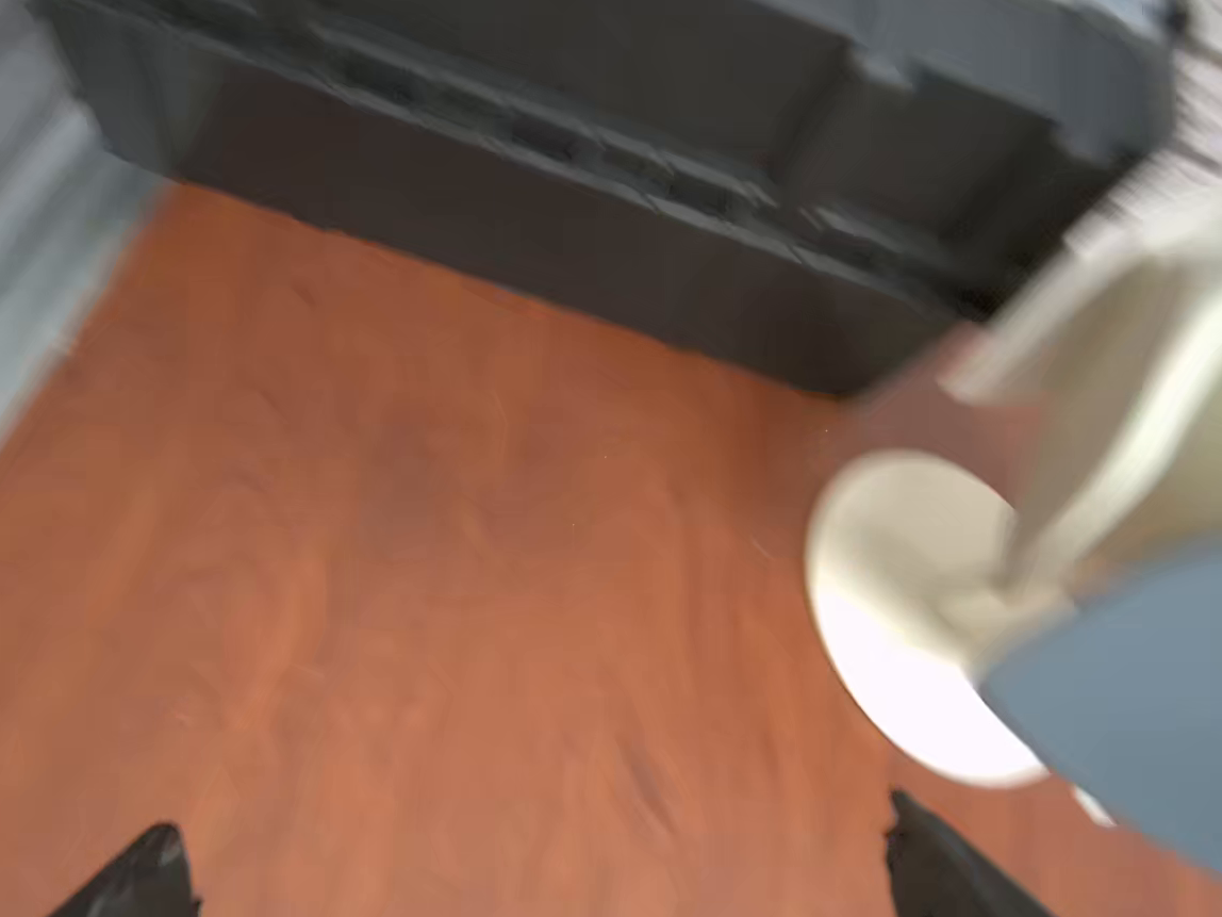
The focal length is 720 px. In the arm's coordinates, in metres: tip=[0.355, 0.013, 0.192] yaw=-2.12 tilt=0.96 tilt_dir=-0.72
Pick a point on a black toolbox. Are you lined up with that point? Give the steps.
Black toolbox: at (580, 35)
Going straight down, the gripper lands at: (425, 833)
Offset right in the picture: about 0.021 m
Offset up in the picture: about 0.213 m
Picture right, in the arm's axes = (cos(yaw), sin(yaw)) = (cos(-2.12), sin(-2.12)) = (-0.522, -0.853)
Picture up, in the arm's axes = (-sin(yaw), cos(yaw)) = (0.853, -0.522)
Move = offset right * picture right + offset up * picture up = 0.021 * (-0.522, -0.853) + 0.213 * (0.853, -0.522) = (0.171, -0.129) m
Target = tip + move = (0.355, 0.013) + (0.171, -0.129) = (0.526, -0.116) m
Length of the move = sqrt(0.171^2 + (-0.129)^2) = 0.214 m
Lined up (within 0.02 m)? 0.214 >= 0.02, so no
